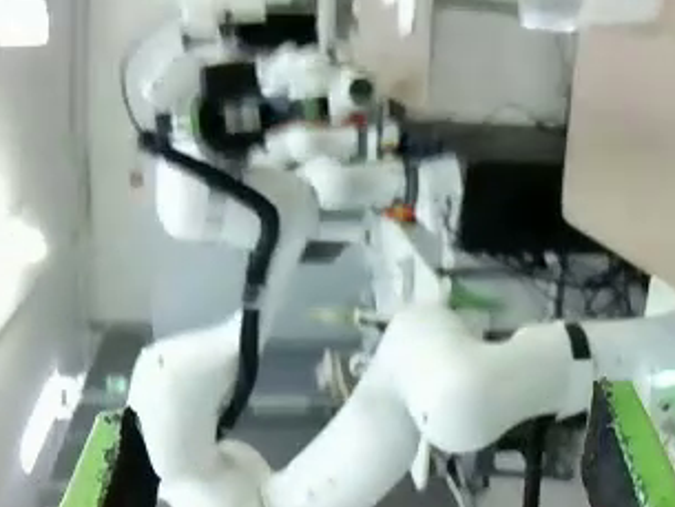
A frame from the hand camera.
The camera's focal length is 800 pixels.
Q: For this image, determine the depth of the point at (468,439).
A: Depth: 86.3 centimeters.
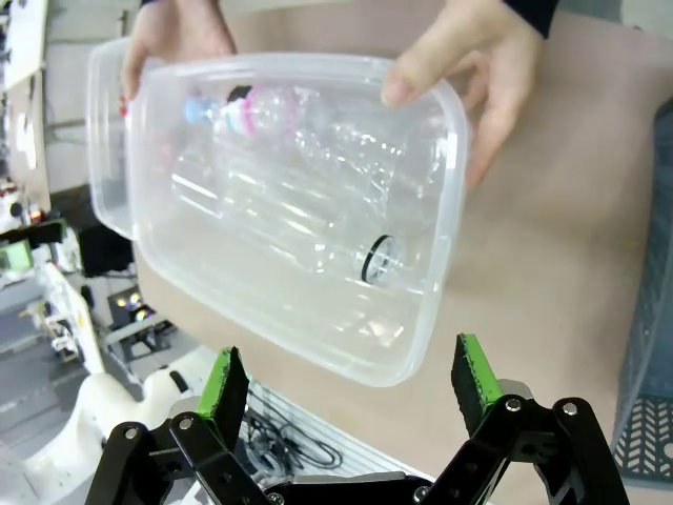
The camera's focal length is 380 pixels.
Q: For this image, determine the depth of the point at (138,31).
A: Depth: 28.4 centimeters.
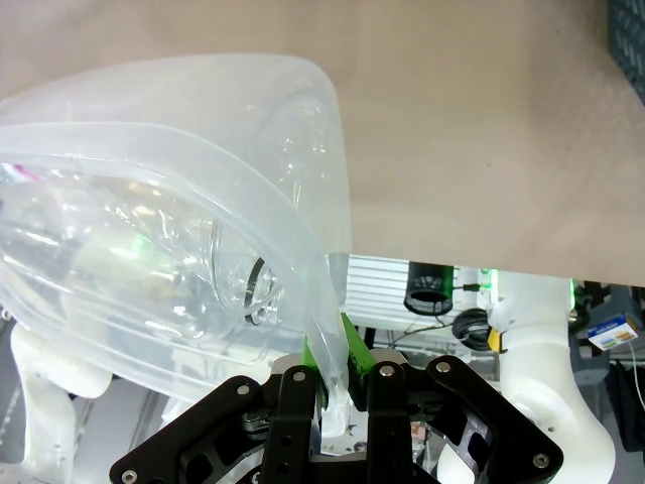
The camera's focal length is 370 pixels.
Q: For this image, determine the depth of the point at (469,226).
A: Depth: 34.0 centimeters.
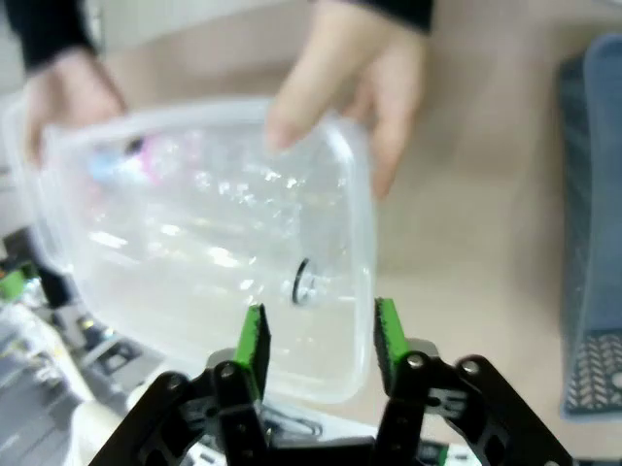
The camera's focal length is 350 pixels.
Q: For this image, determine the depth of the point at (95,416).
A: Depth: 64.3 centimeters.
